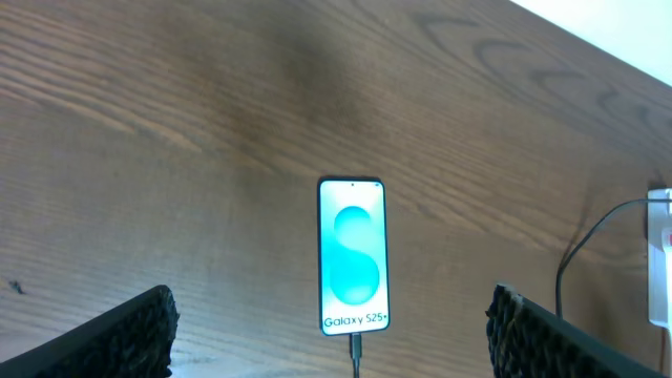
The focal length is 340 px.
How should I move, left or right, to get my gripper in line with the phone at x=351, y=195?

right

how far away is the phone from the camera in this shot
Answer in centimeters. No need to be exact.

36

